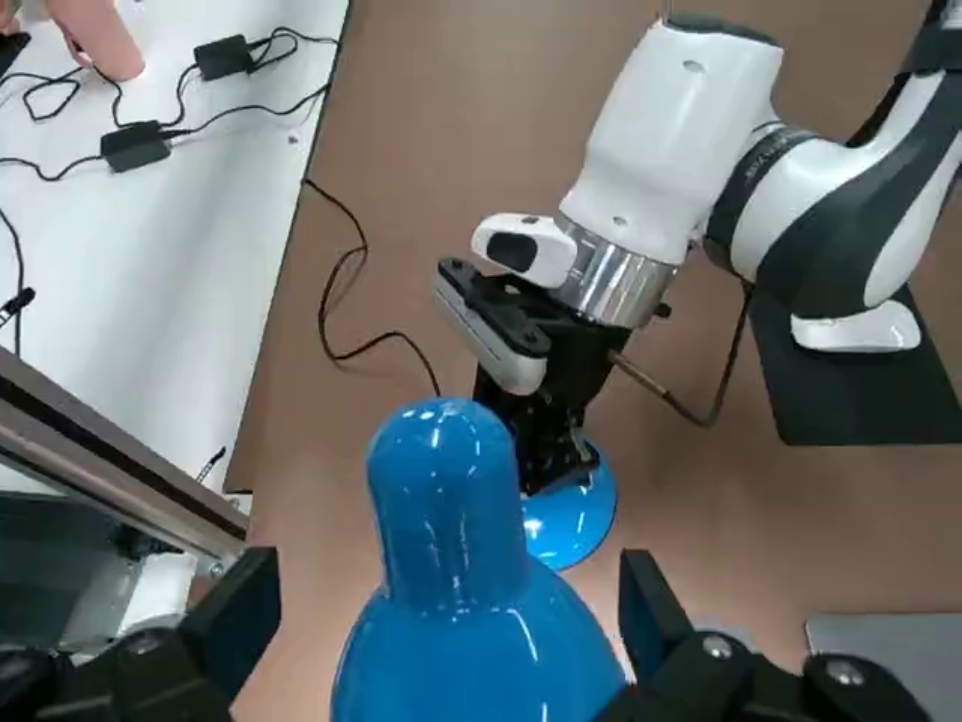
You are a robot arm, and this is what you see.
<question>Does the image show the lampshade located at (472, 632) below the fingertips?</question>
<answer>Yep.</answer>
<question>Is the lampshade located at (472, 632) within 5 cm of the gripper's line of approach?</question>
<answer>Yep.</answer>
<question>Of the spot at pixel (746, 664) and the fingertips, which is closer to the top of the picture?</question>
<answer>The fingertips.</answer>
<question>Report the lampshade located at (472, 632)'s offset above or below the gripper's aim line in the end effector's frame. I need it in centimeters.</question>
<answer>Down 2.8 cm.</answer>
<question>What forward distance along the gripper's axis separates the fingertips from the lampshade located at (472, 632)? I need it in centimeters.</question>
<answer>Approximately 1.1 cm.</answer>
